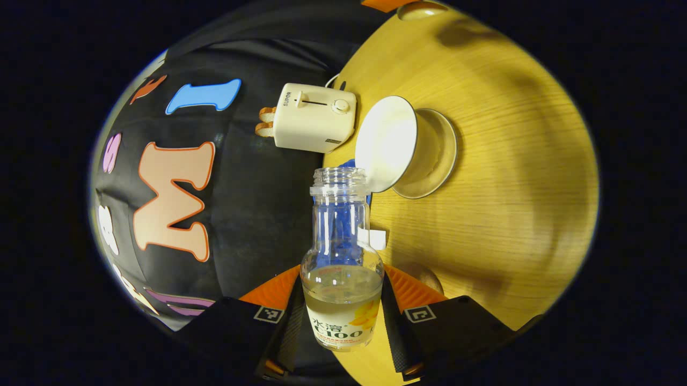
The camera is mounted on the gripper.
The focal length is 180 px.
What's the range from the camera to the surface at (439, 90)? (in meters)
The camera is 0.134 m from the surface at (439, 90).
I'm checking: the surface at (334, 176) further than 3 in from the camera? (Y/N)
Y
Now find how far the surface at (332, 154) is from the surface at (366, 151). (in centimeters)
Just about 31.8 cm.
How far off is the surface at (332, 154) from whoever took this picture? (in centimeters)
That's 47.5 cm.
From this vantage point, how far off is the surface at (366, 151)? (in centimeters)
About 17.3 cm.
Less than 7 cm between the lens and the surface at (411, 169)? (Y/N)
N
